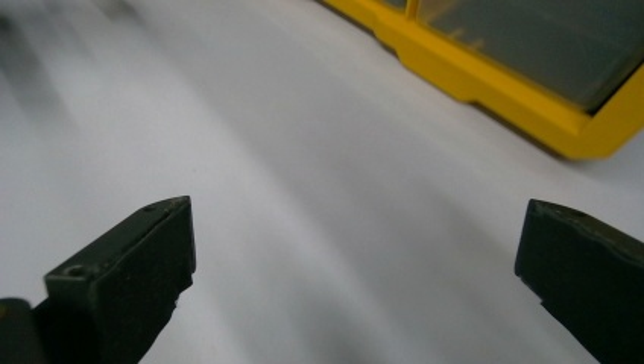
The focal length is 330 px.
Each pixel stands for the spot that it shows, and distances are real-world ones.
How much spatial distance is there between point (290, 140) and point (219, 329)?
107mm

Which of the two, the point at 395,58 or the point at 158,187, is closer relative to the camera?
the point at 158,187

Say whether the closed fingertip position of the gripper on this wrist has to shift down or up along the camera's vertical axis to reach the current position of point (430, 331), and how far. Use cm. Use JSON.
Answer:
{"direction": "down", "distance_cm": 5.7}

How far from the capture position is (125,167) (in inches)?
7.45

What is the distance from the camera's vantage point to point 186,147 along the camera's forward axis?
0.643 ft

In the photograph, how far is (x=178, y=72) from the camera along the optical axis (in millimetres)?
233

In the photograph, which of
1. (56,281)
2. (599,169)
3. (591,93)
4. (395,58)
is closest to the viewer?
(56,281)

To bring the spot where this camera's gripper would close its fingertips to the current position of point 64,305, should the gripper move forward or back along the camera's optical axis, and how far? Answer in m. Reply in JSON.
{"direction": "back", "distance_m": 0.059}

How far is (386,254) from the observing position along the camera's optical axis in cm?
15.7

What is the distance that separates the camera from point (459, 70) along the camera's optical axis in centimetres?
19.4

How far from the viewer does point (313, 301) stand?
146 mm

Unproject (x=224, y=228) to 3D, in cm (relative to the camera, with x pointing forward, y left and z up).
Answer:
(16.7, 4.9, -2.4)

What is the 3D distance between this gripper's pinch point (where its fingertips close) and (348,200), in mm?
61

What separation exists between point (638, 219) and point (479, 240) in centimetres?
8.3

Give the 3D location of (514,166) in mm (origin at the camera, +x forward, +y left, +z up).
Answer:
(183, -107, 9)

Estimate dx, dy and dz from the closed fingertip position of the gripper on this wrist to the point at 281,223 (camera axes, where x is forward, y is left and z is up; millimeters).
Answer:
(55, 29, -15)

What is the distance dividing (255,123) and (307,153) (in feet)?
0.133

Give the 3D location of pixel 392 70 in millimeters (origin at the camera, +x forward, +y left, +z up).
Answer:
(228, -49, 77)

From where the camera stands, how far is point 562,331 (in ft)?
0.452

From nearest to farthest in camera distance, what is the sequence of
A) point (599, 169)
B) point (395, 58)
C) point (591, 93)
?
1. point (591, 93)
2. point (599, 169)
3. point (395, 58)

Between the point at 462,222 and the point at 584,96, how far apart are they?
0.284ft

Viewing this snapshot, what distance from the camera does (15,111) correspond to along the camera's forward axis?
0.216 metres

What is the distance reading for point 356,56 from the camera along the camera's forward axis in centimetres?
23.7

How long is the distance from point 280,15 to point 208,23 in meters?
0.058

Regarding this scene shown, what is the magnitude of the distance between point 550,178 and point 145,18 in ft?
1.035

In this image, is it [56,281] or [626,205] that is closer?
[56,281]

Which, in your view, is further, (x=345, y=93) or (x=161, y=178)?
(x=345, y=93)
